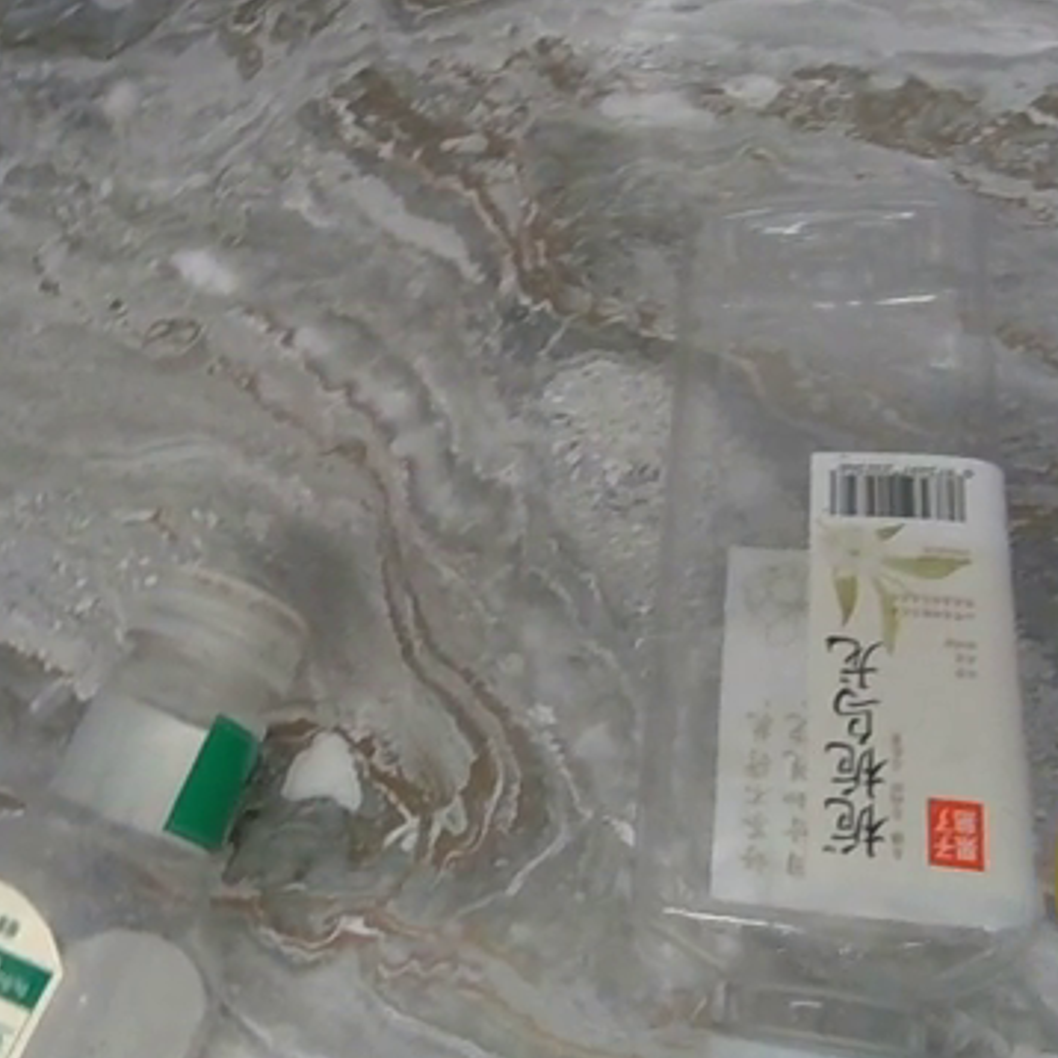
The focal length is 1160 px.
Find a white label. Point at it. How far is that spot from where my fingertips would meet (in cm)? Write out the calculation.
Where the fingertips would meet: at (498, 837), depth ≈ 9.3 cm
White label: at (873, 746), depth ≈ 20.2 cm
Ahead = object depth - fingertip depth = 20.2 - 9.3 = 10.9 cm
Right of the fingertips ≈ 6.7 cm
Down from the fingertips ≈ 2.5 cm
Straight-line distance = √(ahead² + right² + down²) = √(10.9² + 6.7² + 2.5²) = 13.0 cm
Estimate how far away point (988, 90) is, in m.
0.33
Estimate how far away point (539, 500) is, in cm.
30.5
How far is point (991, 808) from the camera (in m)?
0.19
